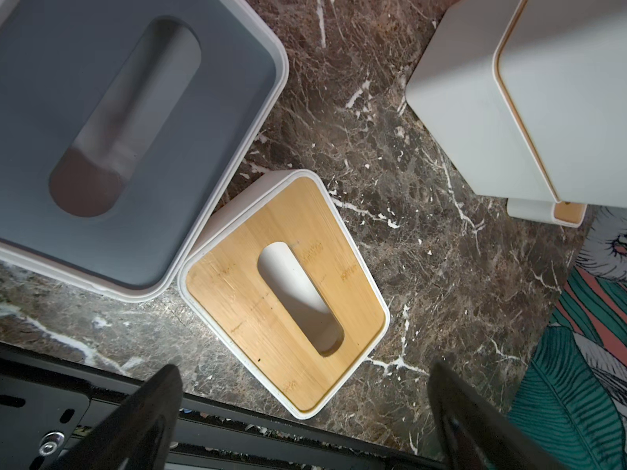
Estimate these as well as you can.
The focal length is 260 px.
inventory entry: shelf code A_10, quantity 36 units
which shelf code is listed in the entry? the shelf code listed is A_10.
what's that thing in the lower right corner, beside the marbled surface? colourful patterned fabric
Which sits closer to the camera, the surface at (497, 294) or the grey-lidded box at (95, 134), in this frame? The grey-lidded box at (95, 134).
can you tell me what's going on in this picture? a few pale boxes, two of them with long slots in their tops, sit on a brown and grey marbled surface with a gripper at the bottom edge and some patterned fabric on the right.
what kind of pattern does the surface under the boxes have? marbled
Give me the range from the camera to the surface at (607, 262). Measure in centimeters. 66.6 cm.
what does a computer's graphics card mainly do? renders images for the display
